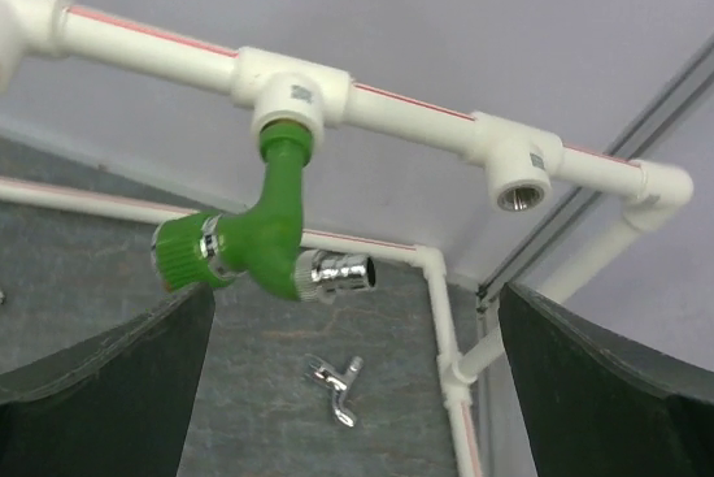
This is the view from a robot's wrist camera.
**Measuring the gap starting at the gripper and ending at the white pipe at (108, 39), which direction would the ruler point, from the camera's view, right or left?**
Left

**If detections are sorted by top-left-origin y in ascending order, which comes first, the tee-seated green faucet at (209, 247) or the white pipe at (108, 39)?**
The white pipe

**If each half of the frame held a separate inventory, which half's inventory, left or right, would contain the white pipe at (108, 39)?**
Left

